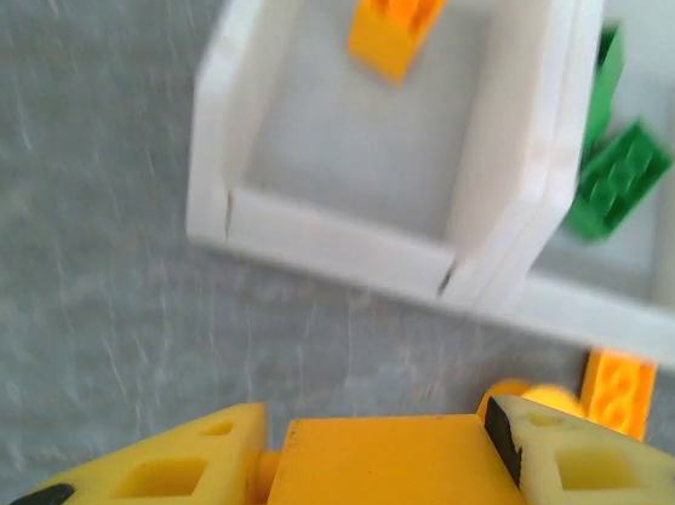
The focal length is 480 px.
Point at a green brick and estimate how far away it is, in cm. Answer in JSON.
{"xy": [618, 176], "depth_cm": 24.4}
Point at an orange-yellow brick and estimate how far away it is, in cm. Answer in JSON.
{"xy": [618, 386], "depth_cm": 23.6}
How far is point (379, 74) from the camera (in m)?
0.246
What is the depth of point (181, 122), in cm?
22.2
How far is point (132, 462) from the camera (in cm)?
6.7
